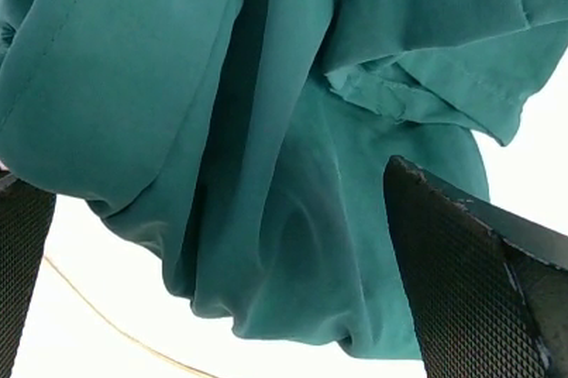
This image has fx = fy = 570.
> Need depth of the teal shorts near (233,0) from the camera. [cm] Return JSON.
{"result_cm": 13}
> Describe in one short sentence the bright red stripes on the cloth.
The cloth has no red stripes; it is plain teal.
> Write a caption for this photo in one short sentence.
A crumpled teal cloth item lies on a white surface between two dark gripper fingers.
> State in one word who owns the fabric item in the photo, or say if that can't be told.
Unknown
